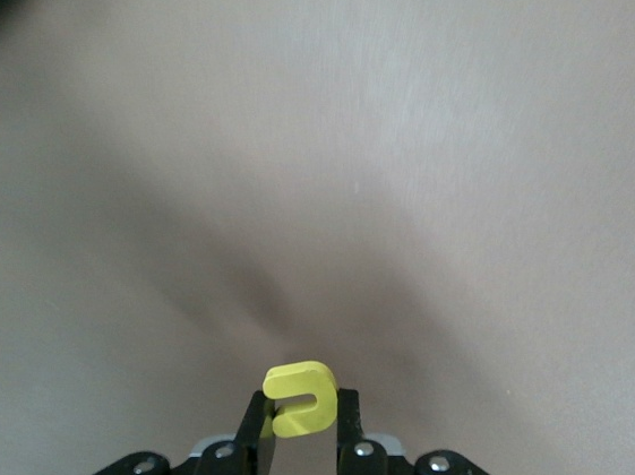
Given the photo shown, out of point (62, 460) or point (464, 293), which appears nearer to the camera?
point (464, 293)

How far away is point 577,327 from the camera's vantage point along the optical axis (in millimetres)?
183

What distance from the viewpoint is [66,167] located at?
197 millimetres

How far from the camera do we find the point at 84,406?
0.212 metres

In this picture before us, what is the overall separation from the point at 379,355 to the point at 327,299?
35 mm

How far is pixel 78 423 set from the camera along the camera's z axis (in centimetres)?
21.3

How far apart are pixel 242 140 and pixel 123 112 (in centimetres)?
5.3

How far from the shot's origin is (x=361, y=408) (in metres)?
0.198

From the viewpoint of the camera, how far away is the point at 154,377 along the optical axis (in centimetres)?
20.6

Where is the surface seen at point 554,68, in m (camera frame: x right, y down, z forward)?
(0.093, -0.067, 0.171)

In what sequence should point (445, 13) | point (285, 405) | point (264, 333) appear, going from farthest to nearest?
1. point (264, 333)
2. point (445, 13)
3. point (285, 405)

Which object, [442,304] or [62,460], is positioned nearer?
[442,304]

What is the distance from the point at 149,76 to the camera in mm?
188

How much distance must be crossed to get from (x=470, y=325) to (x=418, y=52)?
0.380 feet

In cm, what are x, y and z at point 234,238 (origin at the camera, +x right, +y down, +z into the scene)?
(-3.6, 0.0, 19.3)

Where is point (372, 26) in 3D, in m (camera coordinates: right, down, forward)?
(0.022, -0.084, 0.176)

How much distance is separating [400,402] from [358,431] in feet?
0.241

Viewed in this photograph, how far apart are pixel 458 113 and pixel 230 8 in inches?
4.02

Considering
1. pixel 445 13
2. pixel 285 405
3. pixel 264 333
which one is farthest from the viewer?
pixel 264 333

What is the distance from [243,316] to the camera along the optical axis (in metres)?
0.197

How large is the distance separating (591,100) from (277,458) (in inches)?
8.16

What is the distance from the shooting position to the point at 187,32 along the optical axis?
0.603 feet

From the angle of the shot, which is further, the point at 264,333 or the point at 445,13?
the point at 264,333
